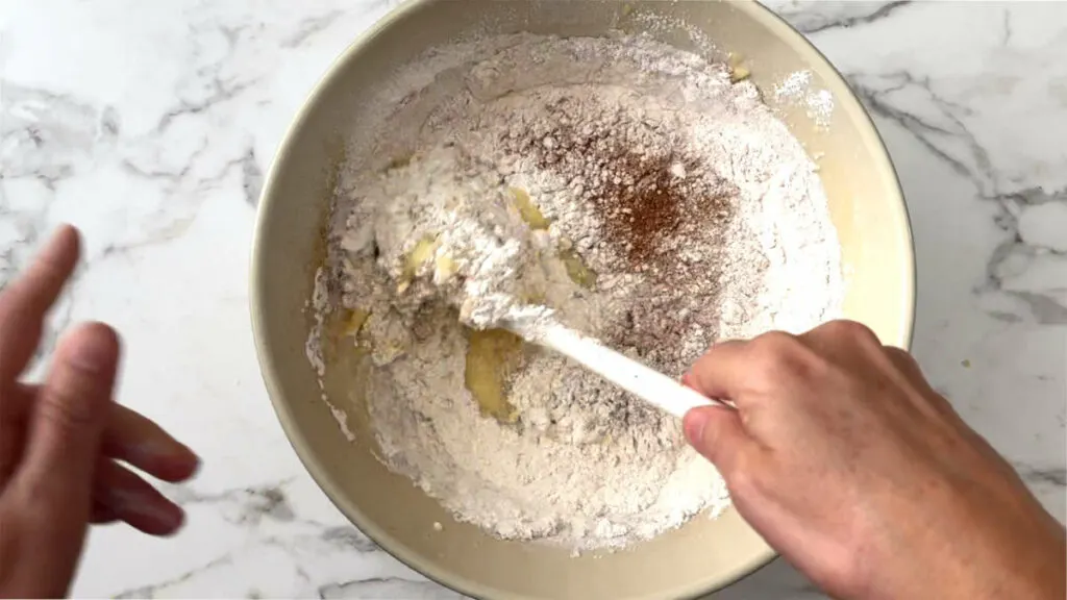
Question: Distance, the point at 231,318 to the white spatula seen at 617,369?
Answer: Roughly 186 mm.

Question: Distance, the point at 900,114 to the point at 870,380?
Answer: Roughly 184 mm.

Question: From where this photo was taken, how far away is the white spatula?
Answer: Roughly 546 mm.

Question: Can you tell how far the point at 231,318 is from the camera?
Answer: Roughly 597 mm.

